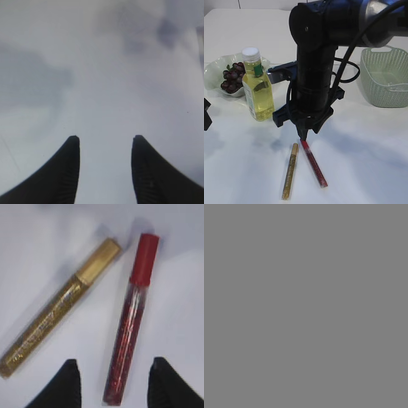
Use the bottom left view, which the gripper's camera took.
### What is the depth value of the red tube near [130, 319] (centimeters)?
About 20.3 centimeters

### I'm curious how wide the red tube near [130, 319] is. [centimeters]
About 1.3 centimeters

